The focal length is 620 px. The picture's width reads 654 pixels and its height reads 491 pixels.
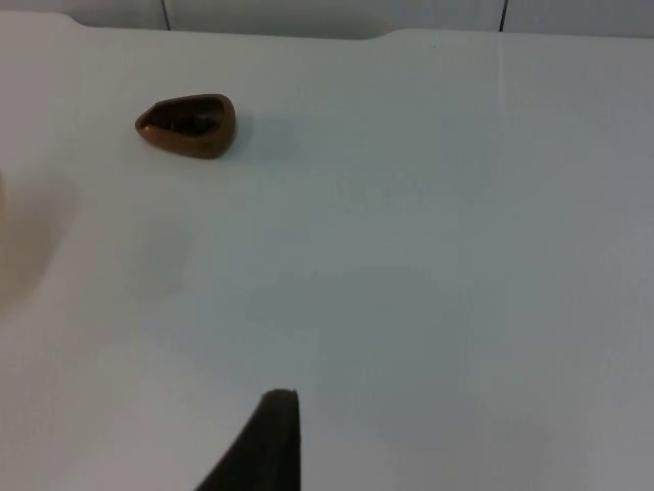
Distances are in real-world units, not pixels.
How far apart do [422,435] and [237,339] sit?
149 millimetres

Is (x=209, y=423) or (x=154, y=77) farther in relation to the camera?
(x=154, y=77)

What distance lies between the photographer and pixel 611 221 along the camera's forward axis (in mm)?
520

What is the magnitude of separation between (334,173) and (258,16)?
0.922 ft

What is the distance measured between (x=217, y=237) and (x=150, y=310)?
0.085 metres

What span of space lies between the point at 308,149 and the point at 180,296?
0.649 ft

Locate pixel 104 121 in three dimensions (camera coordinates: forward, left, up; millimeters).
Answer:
(630, 222, 143)

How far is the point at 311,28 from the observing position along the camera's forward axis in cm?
74.2

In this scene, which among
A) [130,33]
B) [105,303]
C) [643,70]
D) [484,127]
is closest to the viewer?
[105,303]

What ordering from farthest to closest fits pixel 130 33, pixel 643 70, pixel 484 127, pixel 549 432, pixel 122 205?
pixel 130 33 → pixel 643 70 → pixel 484 127 → pixel 122 205 → pixel 549 432

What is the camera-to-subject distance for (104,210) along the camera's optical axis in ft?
1.800

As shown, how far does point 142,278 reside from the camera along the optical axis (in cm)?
49.7

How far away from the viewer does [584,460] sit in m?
0.390

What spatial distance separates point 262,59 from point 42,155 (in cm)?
25.3

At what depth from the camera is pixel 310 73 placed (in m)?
0.675

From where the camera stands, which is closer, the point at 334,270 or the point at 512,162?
the point at 334,270

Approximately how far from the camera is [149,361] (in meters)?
0.448

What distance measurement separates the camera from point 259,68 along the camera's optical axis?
0.684 meters

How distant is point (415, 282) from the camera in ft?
1.594

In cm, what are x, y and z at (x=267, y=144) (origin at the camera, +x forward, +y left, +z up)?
(60.0, 5.6, 11.4)

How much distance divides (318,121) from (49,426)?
0.367 metres

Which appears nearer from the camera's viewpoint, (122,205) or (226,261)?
(226,261)

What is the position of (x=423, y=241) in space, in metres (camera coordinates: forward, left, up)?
(0.513, -0.081, 0.018)
